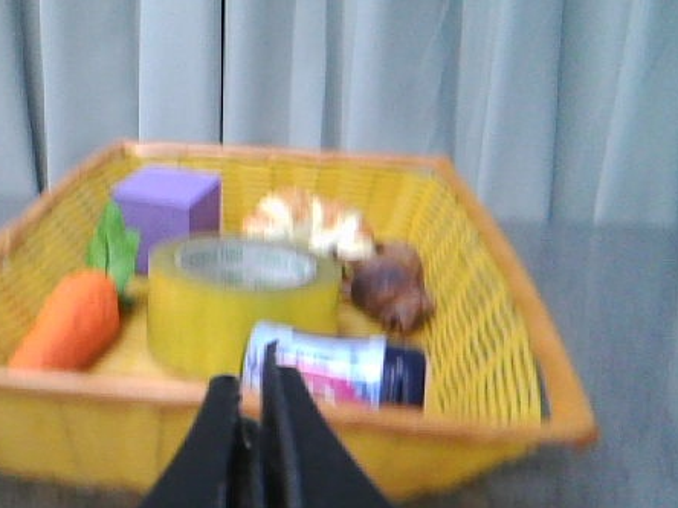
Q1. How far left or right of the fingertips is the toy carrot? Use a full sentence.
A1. Compared with the fingertips, the toy carrot sits off to the side by 9.2 cm left.

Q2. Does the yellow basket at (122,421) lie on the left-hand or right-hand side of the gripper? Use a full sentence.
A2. Relative to my fingers, the yellow basket at (122,421) is on my left.

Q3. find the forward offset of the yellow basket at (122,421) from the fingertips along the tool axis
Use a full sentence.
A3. The approach-axis offset between the TCP and the yellow basket at (122,421) is 13.6 cm.

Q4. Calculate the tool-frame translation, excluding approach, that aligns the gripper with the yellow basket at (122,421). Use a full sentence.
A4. It's 4.8 cm left and 9.4 cm down in the gripper's frame.

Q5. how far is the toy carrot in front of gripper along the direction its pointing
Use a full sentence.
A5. The along-axis distance from the fingertips to the toy carrot works out to 26.2 cm.

